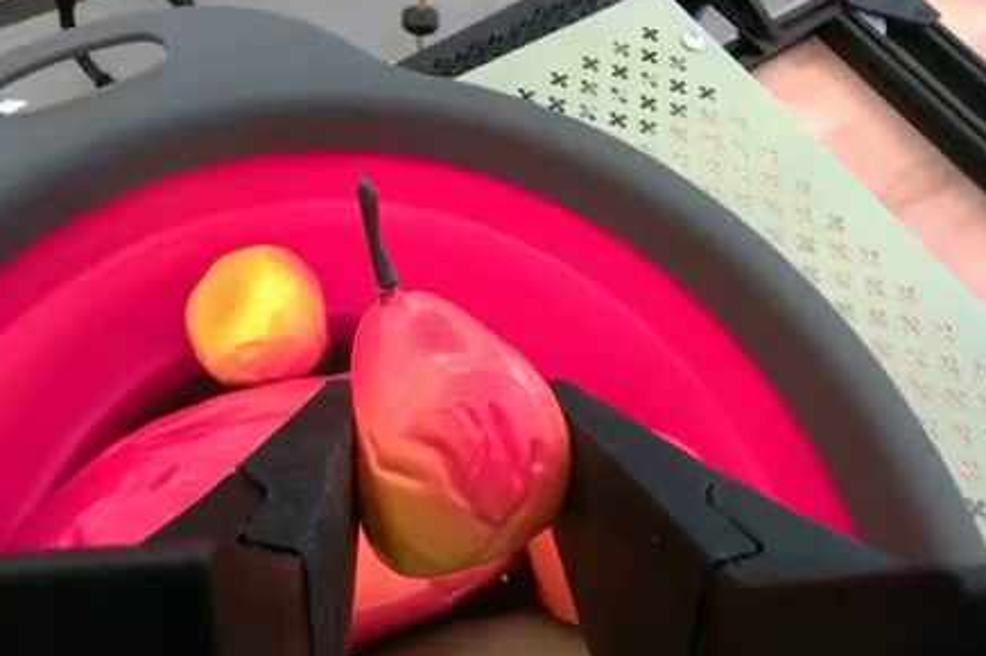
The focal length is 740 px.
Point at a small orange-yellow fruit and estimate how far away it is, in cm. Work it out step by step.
Pixel: (258, 313)
Endpoints: (185, 332), (322, 299)
Size in the image = √((322 - 185)² + (332 - 299)²) = 141 px
Physical size ≈ 2.8 cm
Distance = focal length · physical size / size in the image = 740 · 2.8 / 141 = 14.7 cm
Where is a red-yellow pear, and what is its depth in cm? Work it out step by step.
Pixel: (446, 428)
Endpoints: (351, 383), (531, 367)
Size in the image = √((531 - 351)² + (383 - 367)²) = 181 px
Physical size ≈ 2.2 cm
Distance = focal length · physical size / size in the image = 740 · 2.2 / 181 = 9.0 cm
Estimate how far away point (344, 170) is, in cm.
14.7
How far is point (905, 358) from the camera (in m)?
0.23
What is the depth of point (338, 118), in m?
0.14
